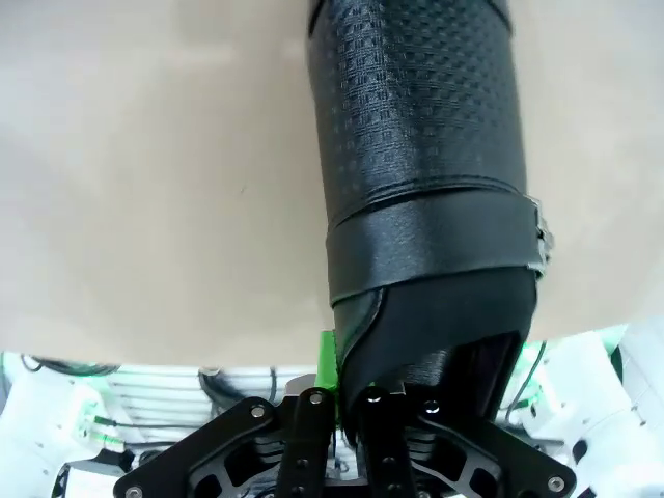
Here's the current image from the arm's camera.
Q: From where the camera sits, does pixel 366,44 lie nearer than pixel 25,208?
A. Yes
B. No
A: A
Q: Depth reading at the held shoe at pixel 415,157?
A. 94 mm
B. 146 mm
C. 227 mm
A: A
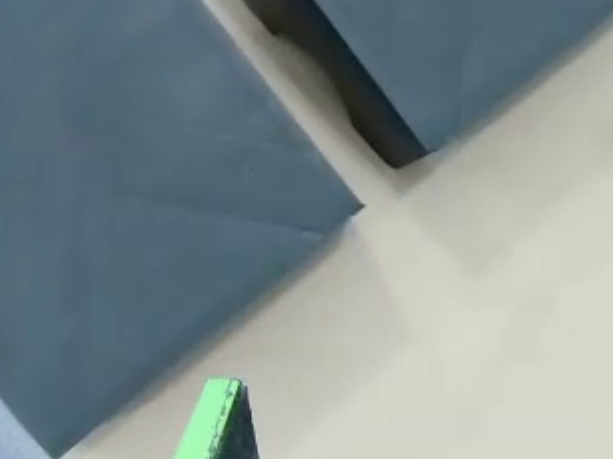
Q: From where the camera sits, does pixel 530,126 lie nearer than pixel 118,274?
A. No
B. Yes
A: A
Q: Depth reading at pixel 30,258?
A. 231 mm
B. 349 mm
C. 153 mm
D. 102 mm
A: B
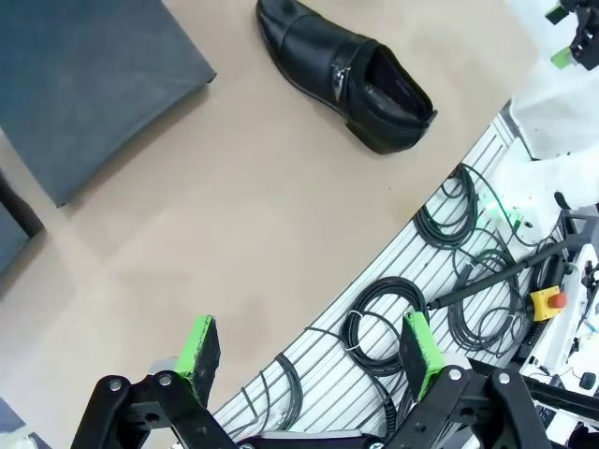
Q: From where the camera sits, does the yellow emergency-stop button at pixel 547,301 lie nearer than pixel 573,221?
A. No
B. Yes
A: B
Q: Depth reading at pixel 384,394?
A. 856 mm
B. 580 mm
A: B
